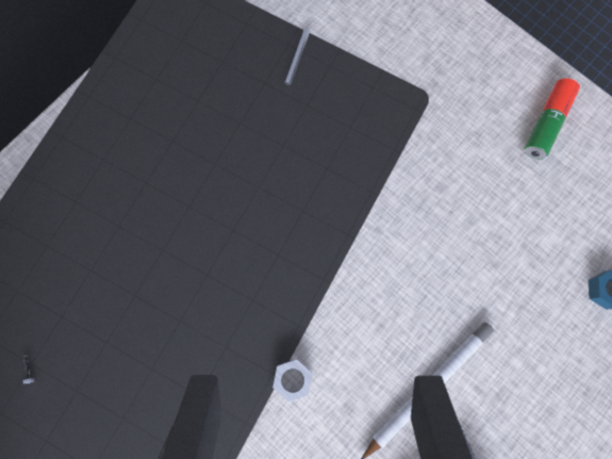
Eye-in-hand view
How far above or below the gripper's pointing line is the driver bit in the wrist camera image? Roughly is fine.
61 mm up
How far are the tips of the gripper jaws from the bolt? Roughly is fine.
~311 mm
fingertips—the battery distance? Roughly is fine.
~348 mm
What direction, left or right, puts the gripper in line with the nut at pixel (286, 392)?
left
hey which is nearer the gripper tips, the surface at (330, 453) or the surface at (358, 91)?
the surface at (330, 453)
The driver bit, left or right of the fingertips, and how much? Roughly is fine.
14 mm left
Test item: indicate whether the pen is located left or right of the gripper.
right
